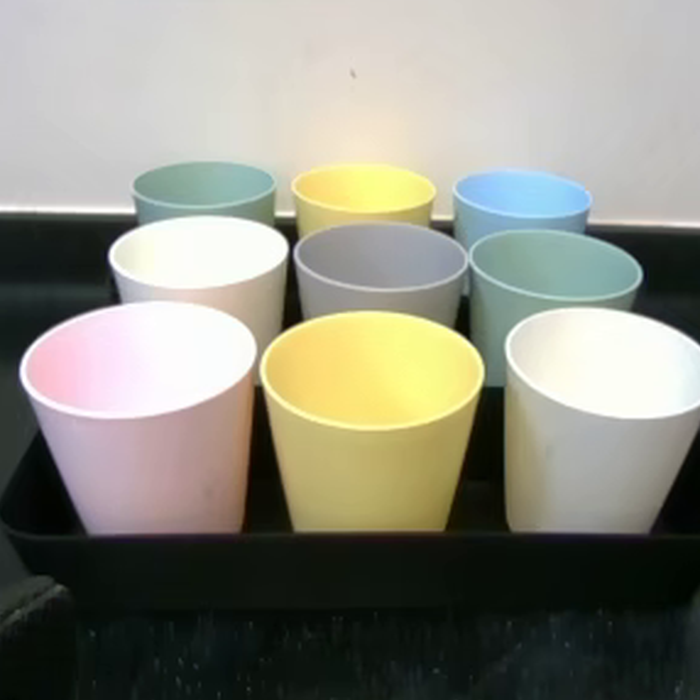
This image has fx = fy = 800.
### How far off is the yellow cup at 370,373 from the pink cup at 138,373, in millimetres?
87 mm.

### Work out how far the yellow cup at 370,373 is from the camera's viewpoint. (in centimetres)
29.9 cm.

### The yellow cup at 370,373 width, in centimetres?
6.4 cm.

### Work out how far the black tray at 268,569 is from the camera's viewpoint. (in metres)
0.271 m.

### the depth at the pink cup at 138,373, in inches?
11.6 in.

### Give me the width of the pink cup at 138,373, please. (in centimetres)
6.5 cm.

